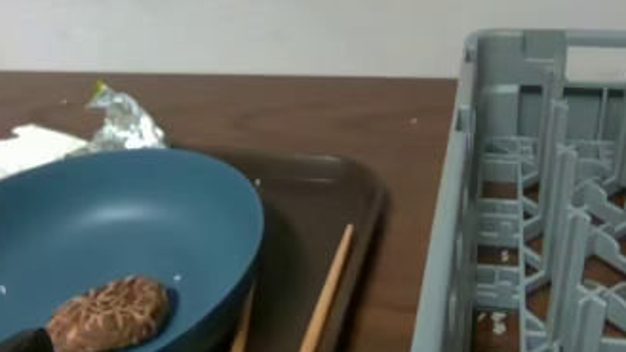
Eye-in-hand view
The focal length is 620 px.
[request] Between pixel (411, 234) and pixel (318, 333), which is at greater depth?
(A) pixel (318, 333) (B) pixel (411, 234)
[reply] B
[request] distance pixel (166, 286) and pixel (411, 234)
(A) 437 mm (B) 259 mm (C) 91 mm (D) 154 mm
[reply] D
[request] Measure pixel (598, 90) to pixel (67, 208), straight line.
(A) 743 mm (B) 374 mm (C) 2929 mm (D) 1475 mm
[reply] B
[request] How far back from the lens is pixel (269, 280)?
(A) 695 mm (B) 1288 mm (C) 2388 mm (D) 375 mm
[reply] D
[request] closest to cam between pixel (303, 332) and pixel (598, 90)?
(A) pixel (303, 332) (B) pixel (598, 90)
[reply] A
